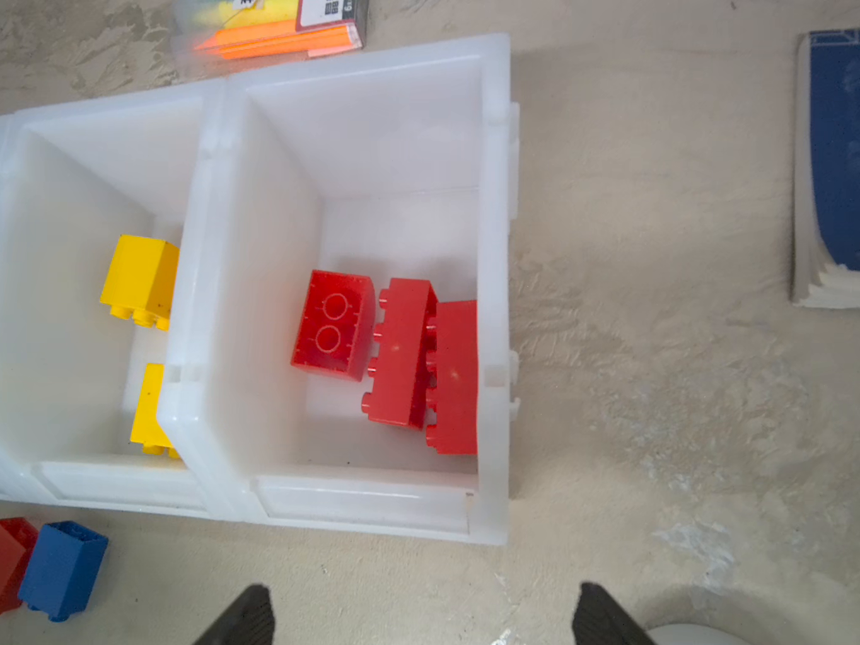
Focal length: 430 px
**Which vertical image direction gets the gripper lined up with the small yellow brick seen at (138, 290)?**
Up.

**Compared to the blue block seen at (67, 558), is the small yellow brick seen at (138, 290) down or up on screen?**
Up.

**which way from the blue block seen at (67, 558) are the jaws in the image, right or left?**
Right.

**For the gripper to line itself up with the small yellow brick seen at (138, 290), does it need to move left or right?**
Left.

